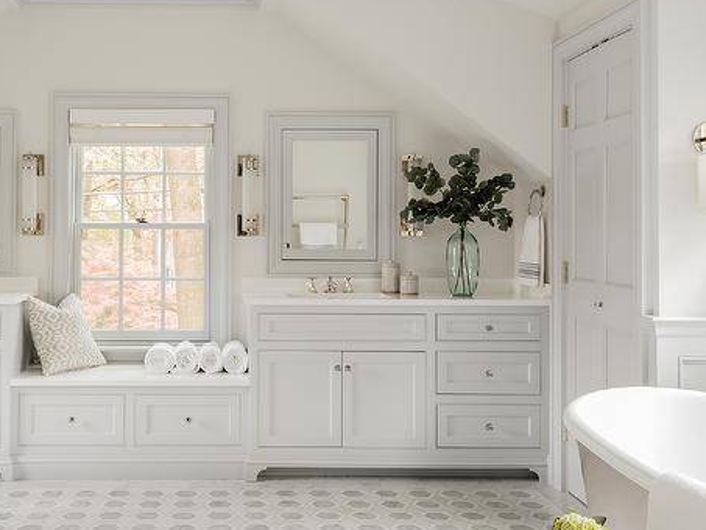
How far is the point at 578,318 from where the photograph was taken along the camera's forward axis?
411cm

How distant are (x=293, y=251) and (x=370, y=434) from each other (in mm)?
1157

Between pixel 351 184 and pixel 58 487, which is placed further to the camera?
pixel 351 184

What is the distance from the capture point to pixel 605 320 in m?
3.82

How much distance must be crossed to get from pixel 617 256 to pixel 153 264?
8.43 feet

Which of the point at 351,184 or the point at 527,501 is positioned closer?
the point at 527,501

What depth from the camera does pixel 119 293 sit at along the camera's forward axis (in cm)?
473

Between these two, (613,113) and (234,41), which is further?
(234,41)

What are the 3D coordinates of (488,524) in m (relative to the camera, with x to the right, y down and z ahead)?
(0.60, 1.16, 3.71)

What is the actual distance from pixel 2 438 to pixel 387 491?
199cm

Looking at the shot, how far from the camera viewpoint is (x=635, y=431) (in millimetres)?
2886

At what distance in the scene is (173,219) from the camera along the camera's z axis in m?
4.79

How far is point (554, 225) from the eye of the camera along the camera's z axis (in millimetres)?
4348

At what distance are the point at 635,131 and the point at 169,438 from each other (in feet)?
8.78

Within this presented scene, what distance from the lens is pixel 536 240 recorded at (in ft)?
14.5

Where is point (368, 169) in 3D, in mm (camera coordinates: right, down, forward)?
(87, -563, 4815)

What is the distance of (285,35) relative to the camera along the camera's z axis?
4.72 m

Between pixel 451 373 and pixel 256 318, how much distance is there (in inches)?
42.0

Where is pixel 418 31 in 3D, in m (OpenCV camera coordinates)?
(0.34, -1.22, 4.30)

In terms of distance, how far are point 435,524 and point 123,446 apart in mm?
1651

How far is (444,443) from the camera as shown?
4.36m
